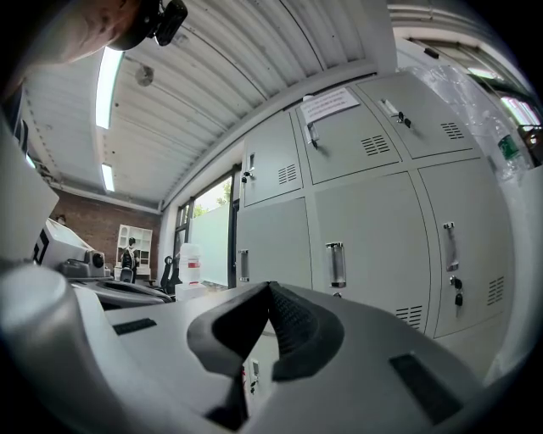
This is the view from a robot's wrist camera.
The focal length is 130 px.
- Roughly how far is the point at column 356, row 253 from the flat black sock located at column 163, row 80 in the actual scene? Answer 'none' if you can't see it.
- none
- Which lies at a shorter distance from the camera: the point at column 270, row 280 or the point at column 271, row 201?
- the point at column 270, row 280
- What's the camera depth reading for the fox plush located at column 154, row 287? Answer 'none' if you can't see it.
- none
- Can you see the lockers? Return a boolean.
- true
